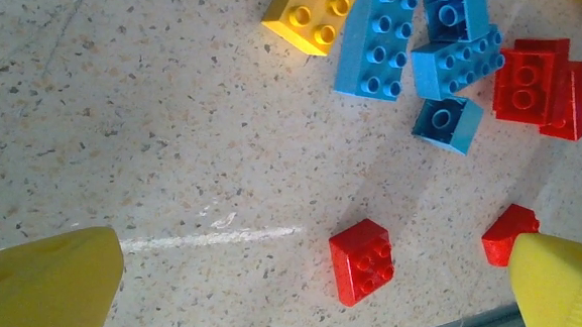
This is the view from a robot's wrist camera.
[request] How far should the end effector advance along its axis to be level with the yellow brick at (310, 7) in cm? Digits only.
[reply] 11.9
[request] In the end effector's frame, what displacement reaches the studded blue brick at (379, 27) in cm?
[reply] right 3.3, up 1.8 and forward 13.2
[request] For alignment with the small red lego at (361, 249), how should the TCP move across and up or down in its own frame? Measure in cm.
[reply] right 2.8 and down 10.5
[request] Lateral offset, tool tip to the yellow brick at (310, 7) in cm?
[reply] left 0.3
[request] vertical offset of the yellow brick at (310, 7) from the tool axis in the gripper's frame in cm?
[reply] up 3.1
